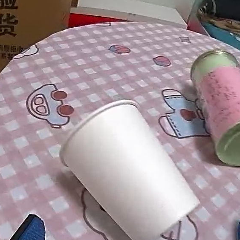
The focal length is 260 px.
Input: Find the true width of the white paper cup located at x=129, y=168. I need it in cm.
Output: 5.7cm, roughly.
Input: What is the longest dimension of the white paper cup located at x=129, y=168 in cm?
Output: Around 8.6cm, longest side.
